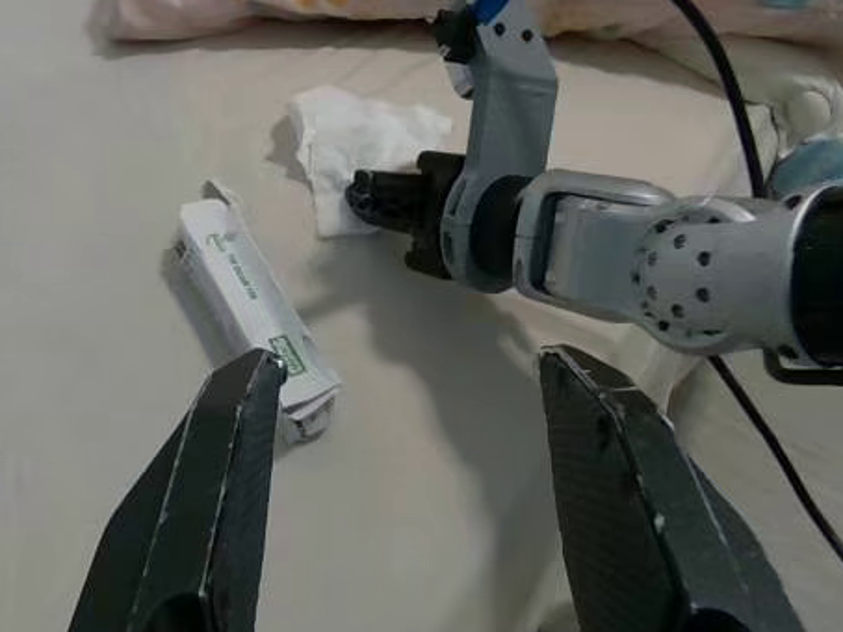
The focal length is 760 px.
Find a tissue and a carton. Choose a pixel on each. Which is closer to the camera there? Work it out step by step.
Tissue: at (357, 147), depth ≈ 48.9 cm
Carton: at (251, 311), depth ≈ 37.0 cm
Depths: 37.0 < 48.9
Closer: carton
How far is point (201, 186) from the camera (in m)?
0.464
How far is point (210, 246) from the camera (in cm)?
39.4
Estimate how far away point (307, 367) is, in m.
0.351
